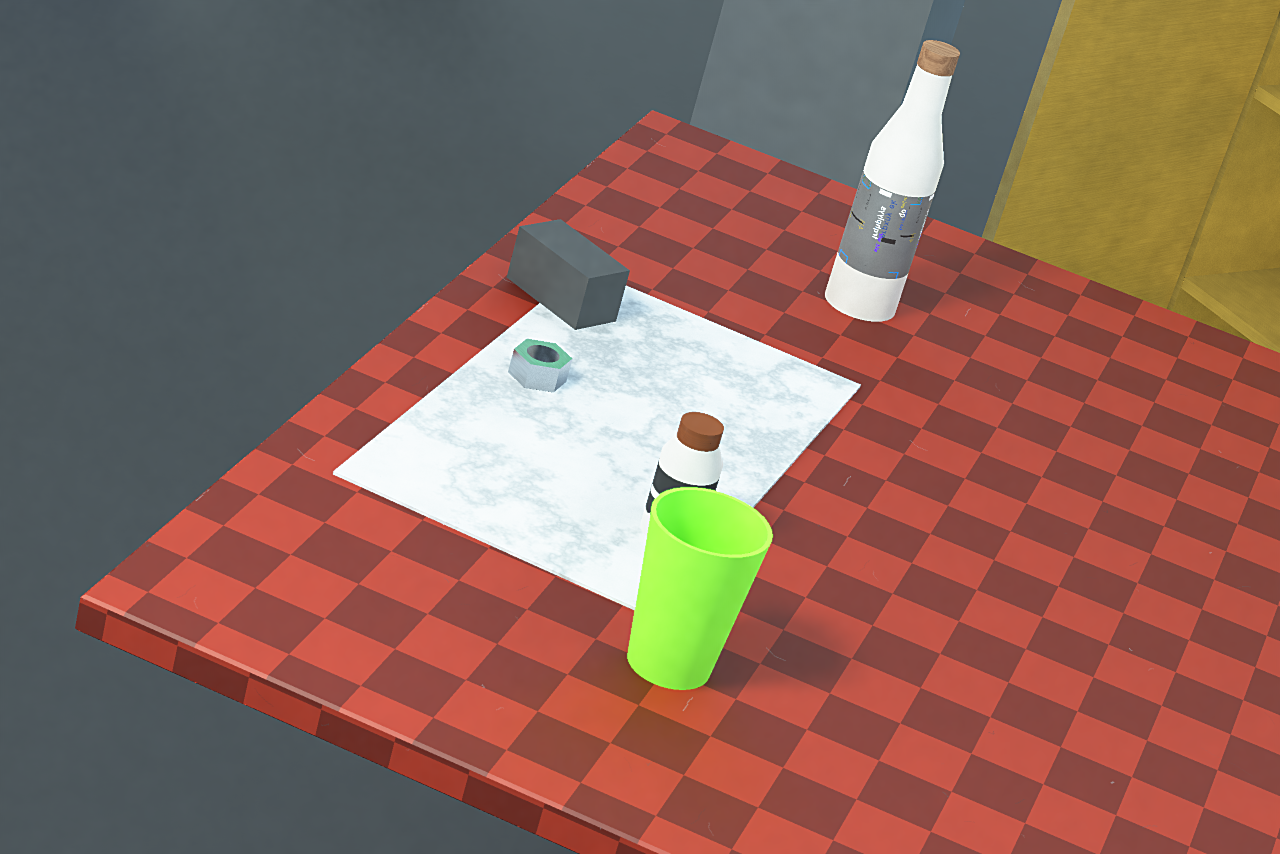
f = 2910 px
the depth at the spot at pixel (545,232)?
2.25 m
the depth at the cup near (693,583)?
1.79 m
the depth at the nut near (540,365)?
2.12 m
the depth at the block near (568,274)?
2.22 m
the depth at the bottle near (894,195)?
2.31 m
